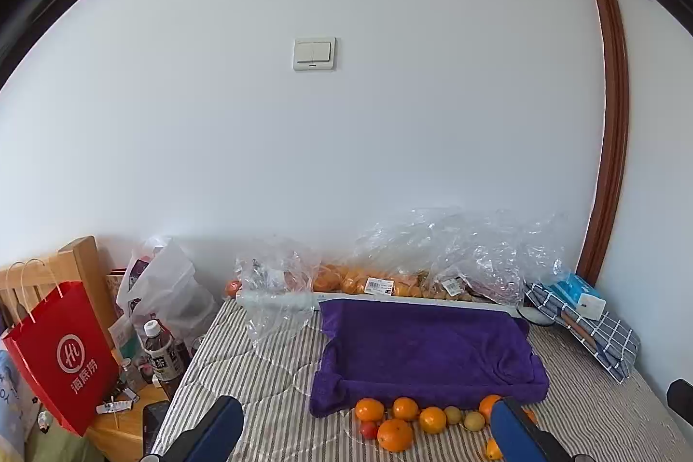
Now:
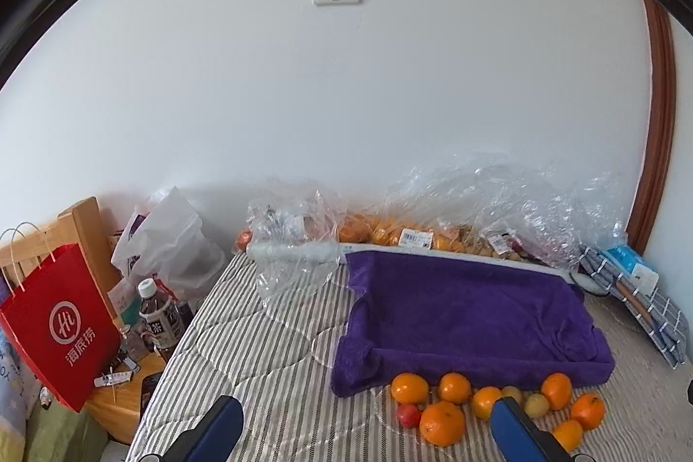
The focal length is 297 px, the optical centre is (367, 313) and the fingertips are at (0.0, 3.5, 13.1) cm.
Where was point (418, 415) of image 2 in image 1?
[375, 429]
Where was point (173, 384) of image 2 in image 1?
[182, 410]
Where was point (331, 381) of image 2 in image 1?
[309, 406]
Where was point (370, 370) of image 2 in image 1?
[339, 397]
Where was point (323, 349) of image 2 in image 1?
[302, 381]
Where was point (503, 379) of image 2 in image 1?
[446, 401]
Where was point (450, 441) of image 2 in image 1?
[401, 448]
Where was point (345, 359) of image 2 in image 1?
[319, 389]
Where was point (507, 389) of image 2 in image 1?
[449, 409]
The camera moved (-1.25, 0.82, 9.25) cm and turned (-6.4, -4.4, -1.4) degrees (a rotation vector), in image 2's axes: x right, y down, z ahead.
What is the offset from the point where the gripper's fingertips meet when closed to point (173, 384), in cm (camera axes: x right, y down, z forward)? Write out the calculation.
Match in image 1: (182, 410)
Lens distortion: too large to triangulate
Depth by eye: about 27.6 cm
Right of the camera: about -21.9 cm
Down from the camera: about 7.9 cm
From the fingertips = (right, down, depth) - fingertips = (-21.9, 7.9, 27.6) - (0.0, 3.5, 13.1) = (-21.9, 4.4, 14.5) cm
Is that point where the fingertips would close? no
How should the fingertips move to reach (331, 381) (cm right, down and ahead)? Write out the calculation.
Match in image 1: (309, 406)
Lens distortion: too large to triangulate
Depth by eye: about 27.5 cm
Right of the camera = (x - centre x) * depth / focal length = (331 - 367) * 27.5 / 297 = -3.3 cm
Down from the camera = (y - centre y) * depth / focal length = (381 - 313) * 27.5 / 297 = 6.3 cm
From the fingertips = (right, down, depth) - fingertips = (-3.3, 6.3, 27.5) - (0.0, 3.5, 13.1) = (-3.3, 2.8, 14.4) cm
Is that point where the fingertips would close? no
